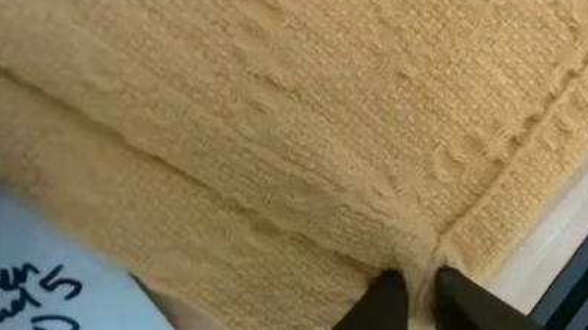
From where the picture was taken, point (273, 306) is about 4 inches away.
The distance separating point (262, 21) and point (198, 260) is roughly 2 inches.
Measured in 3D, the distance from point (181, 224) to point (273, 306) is 1 inch.
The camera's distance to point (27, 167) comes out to 4 inches.
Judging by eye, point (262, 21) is 4 inches from the camera.
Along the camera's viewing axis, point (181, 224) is 4 inches out.
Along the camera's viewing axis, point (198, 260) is 4 inches out.
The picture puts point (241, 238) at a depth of 4 inches.
